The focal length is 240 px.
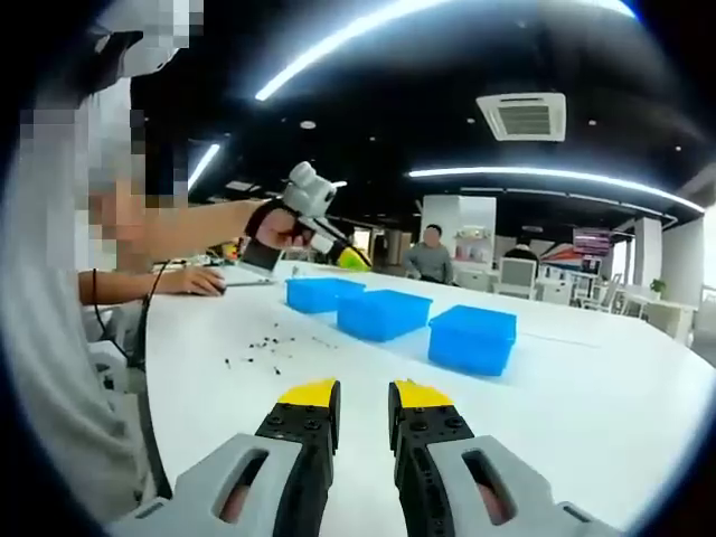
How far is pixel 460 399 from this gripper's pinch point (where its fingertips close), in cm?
13.8

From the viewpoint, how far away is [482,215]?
146.12 inches

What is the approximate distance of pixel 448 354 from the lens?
283 mm

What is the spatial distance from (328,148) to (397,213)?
201.2 centimetres

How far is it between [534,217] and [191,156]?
281.10 inches

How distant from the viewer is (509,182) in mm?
3743

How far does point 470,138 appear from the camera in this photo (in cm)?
257.8

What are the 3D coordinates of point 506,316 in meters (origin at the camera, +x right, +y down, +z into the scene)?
(0.259, 0.082, 0.368)

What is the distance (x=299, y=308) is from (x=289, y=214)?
22.5 centimetres

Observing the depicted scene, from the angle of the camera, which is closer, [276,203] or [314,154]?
[276,203]

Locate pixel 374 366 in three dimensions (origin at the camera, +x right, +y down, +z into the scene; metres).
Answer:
(0.013, 0.118, 0.275)

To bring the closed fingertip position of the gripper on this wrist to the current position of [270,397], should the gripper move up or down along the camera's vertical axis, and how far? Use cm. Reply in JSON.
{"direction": "down", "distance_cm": 6.1}

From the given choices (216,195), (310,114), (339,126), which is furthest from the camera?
(216,195)

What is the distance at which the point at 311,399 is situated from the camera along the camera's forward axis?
0.085 meters

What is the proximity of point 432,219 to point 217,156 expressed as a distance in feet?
15.096

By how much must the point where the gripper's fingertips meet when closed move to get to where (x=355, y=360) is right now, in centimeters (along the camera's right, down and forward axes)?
(-2.2, 5.9, 15.7)

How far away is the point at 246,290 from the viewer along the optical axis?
0.603 meters

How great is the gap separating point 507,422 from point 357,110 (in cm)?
314.7

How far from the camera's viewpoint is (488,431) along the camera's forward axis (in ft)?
0.482

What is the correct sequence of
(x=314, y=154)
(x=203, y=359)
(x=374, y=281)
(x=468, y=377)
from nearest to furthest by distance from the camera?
(x=203, y=359) < (x=468, y=377) < (x=374, y=281) < (x=314, y=154)

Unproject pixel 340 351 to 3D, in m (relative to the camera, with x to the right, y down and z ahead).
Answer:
(-0.031, 0.110, 0.308)

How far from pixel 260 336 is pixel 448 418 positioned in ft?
1.038

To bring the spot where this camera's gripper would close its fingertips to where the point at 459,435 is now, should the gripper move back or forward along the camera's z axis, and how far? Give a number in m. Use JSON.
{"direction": "back", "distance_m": 0.069}

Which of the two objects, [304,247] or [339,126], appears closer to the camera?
[304,247]

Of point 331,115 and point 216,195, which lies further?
point 216,195

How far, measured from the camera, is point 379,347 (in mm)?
338

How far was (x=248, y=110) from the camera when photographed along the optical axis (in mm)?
2394
